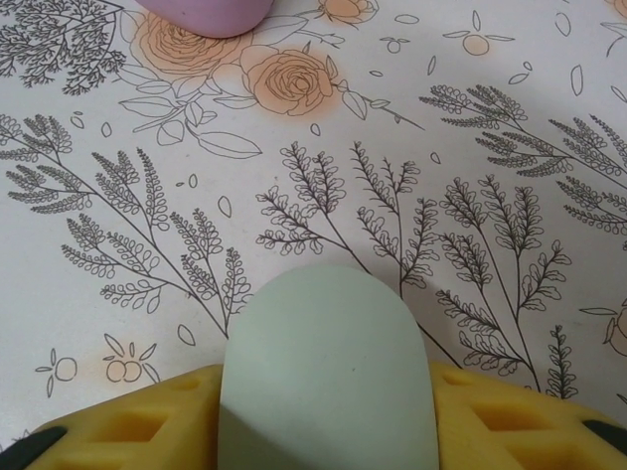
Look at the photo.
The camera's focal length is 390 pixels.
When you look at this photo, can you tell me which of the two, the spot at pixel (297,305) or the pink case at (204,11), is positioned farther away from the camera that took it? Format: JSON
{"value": "pink case at (204,11)"}
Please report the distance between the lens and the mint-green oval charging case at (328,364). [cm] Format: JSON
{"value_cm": 7.1}
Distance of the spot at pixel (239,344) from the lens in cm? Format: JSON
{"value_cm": 7.5}
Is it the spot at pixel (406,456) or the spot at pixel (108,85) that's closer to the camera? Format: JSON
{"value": "spot at pixel (406,456)"}
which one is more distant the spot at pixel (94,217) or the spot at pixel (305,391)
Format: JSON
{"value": "spot at pixel (94,217)"}
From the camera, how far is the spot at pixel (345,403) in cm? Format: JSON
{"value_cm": 6.9}
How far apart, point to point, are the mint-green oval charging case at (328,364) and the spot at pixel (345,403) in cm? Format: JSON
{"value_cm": 0.7}
